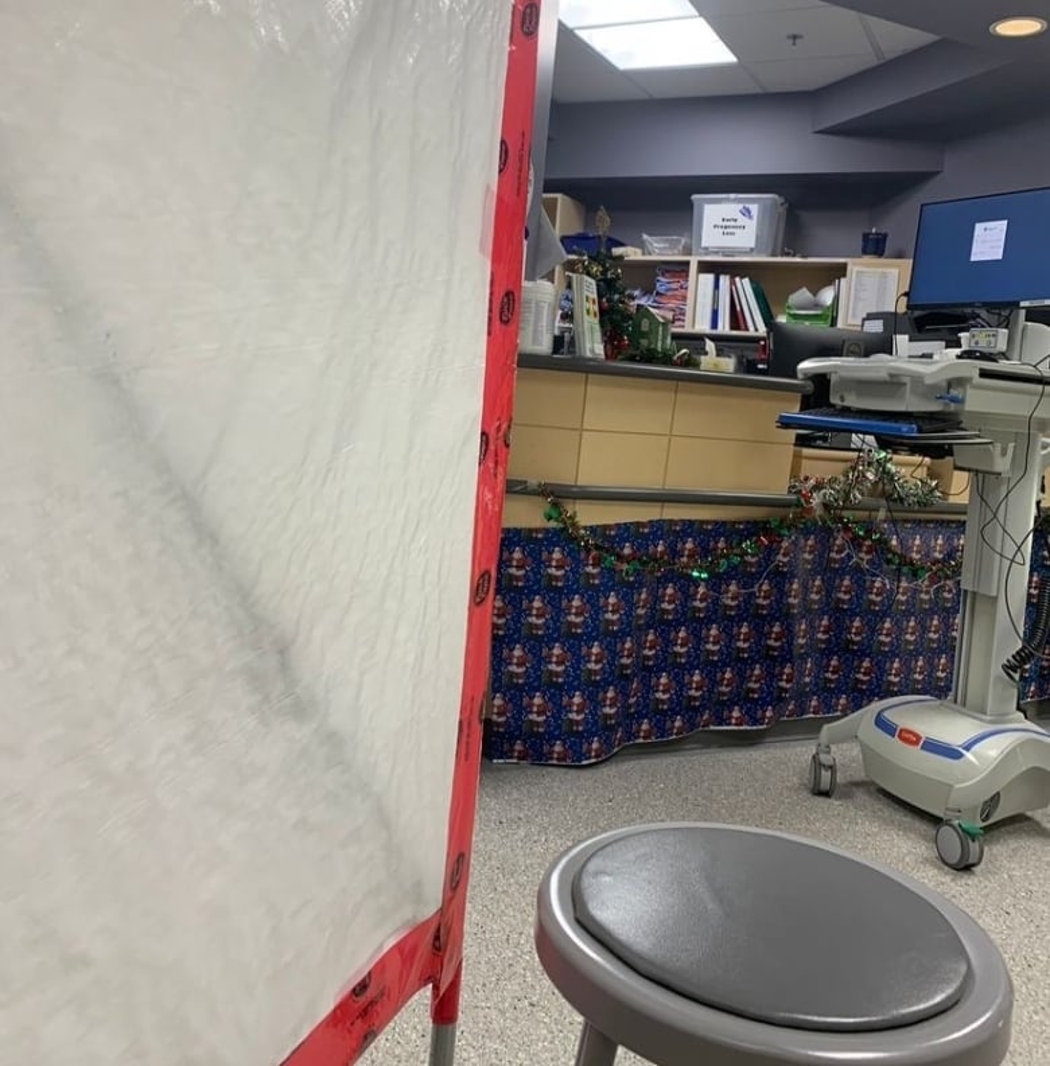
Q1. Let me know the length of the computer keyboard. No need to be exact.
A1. 0.5 m

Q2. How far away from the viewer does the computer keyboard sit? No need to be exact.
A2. 3.9 m

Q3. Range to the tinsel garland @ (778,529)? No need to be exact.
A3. 4.5 m

